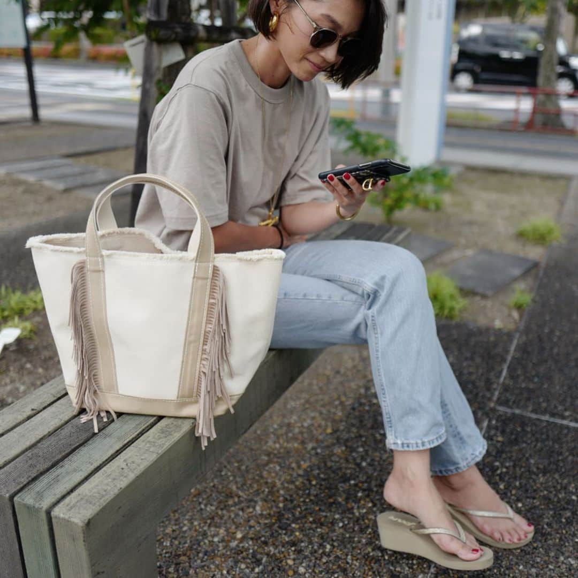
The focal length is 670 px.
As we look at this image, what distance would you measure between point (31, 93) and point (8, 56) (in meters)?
23.1

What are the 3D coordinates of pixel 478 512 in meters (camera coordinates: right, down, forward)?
(0.53, 0.62, 1.87)

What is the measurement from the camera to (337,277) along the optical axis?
1812mm

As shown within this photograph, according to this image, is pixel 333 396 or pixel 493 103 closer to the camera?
pixel 333 396

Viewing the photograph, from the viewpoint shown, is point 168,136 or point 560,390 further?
point 560,390

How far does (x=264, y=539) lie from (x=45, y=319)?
1729 millimetres

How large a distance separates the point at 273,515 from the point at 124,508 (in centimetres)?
80

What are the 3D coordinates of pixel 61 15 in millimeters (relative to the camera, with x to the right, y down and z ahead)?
(-1265, -1518, 3736)

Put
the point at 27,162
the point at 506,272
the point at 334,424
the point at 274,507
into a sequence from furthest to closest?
the point at 27,162 → the point at 506,272 → the point at 334,424 → the point at 274,507

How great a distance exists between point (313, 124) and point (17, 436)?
1246mm

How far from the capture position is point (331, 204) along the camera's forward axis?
203 cm

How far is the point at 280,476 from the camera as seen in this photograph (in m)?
2.16

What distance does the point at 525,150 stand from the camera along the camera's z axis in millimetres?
9141

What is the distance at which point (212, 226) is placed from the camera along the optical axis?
1688mm

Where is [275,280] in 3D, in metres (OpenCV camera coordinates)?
(-0.03, -0.02, 1.42)

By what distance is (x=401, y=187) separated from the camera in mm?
4652

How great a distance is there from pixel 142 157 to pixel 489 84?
15901 mm

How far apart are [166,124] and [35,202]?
12.1 ft

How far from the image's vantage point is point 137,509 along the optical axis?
130cm

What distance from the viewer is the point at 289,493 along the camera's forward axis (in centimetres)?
208

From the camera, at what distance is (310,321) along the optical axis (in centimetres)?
179

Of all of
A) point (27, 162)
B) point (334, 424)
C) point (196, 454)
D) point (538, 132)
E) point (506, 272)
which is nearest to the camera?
point (196, 454)
